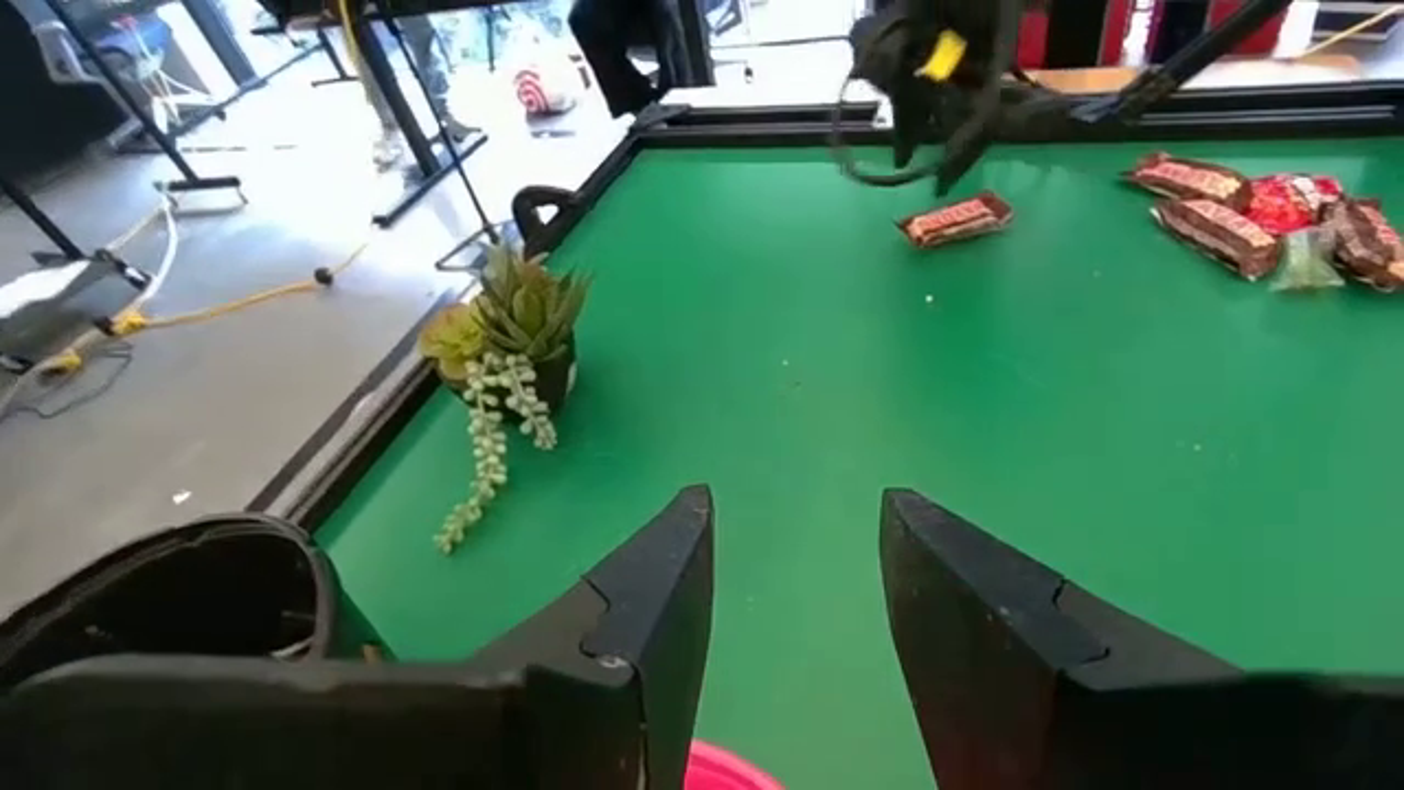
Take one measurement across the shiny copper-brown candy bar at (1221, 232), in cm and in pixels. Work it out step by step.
True span: about 9.0 cm
Endpoints: (1168, 200), (1275, 265)
Span in pixels = sqrt((1275 - 1168)^2 + (265 - 200)^2) = 125 px
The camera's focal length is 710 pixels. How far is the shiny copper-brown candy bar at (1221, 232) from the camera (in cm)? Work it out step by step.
Depth = focal length * true span / span in pixels = 710 * 9.0 / 125 = 51.1 cm
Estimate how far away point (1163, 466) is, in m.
0.400
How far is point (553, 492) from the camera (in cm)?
47.8
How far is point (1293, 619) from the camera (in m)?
0.328
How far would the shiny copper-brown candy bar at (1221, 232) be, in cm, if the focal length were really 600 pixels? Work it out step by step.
Depth = focal length * true span / span in pixels = 600 * 9.0 / 125 = 43.2 cm
